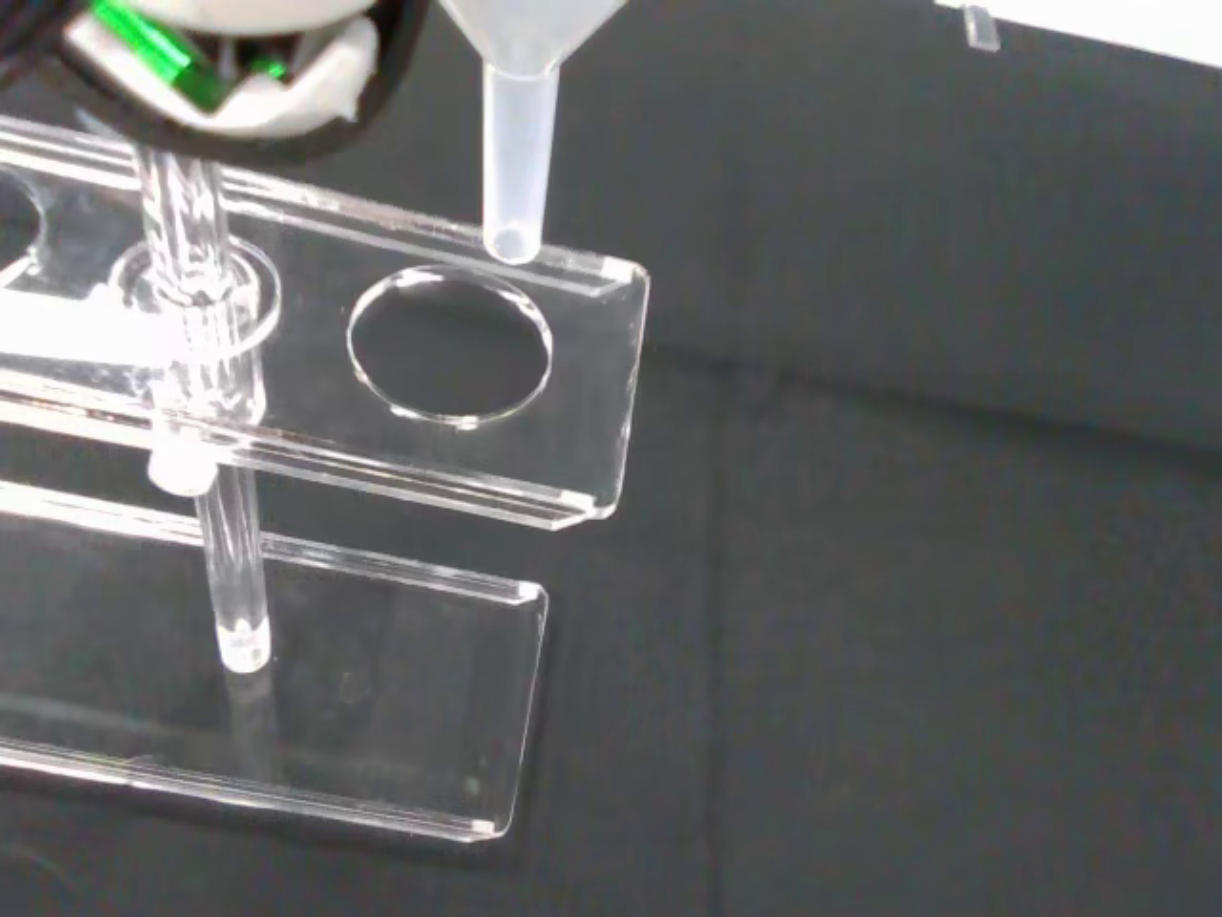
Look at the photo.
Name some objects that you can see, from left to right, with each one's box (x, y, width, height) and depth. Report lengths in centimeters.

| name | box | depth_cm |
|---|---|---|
| clear acrylic rack | [0, 118, 649, 724] | 25.3 |
| clear glass tube | [136, 147, 133, 525] | 25.0 |

